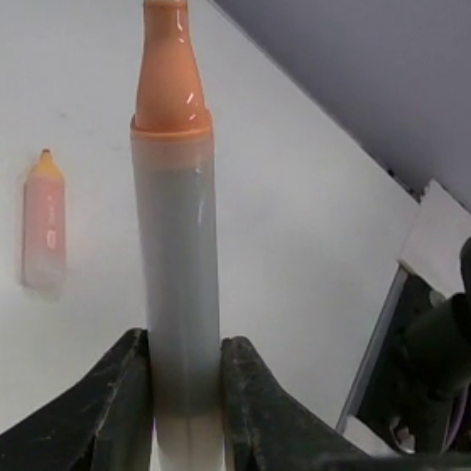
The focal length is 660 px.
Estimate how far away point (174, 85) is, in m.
0.108
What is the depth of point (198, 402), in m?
0.125
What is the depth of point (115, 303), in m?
0.391
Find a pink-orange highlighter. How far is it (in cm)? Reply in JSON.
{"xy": [43, 218], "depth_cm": 38.0}
